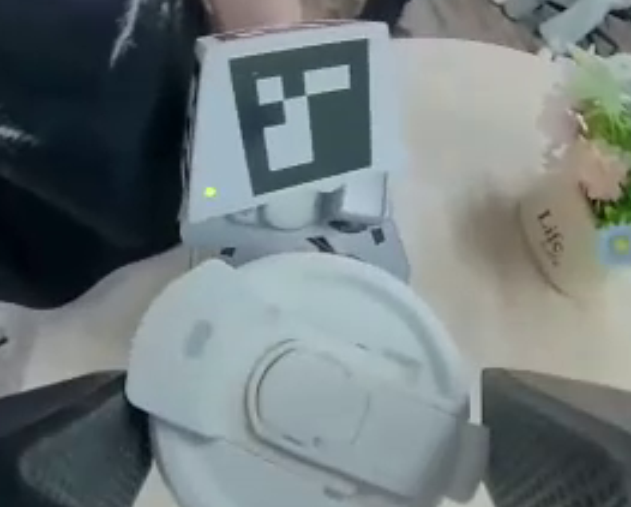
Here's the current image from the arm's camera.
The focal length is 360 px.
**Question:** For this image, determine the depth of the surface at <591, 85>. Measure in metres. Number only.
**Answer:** 0.229

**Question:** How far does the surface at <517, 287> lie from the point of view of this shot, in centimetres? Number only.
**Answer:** 32.3

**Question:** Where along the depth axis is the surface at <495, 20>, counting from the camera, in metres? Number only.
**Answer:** 1.792

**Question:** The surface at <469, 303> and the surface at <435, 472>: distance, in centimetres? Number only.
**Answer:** 25.7

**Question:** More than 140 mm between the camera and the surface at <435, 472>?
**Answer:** No.

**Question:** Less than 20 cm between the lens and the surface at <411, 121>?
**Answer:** No.

